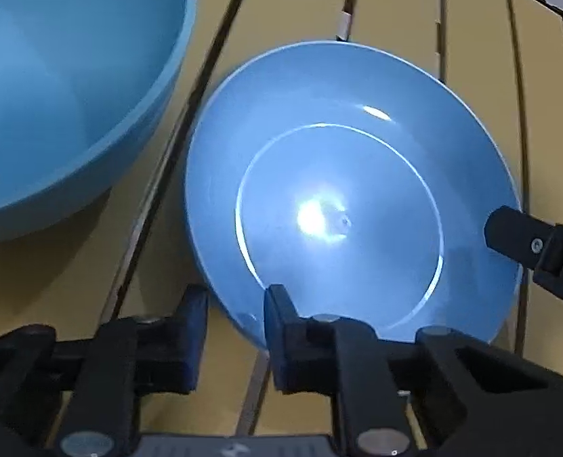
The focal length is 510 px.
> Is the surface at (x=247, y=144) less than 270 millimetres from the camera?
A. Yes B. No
A
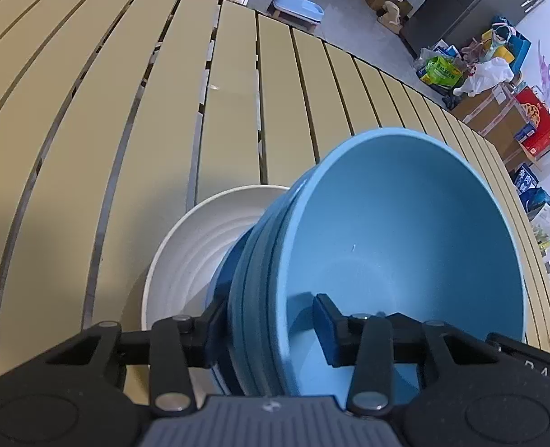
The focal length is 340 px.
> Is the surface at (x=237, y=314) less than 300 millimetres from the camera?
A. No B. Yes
B
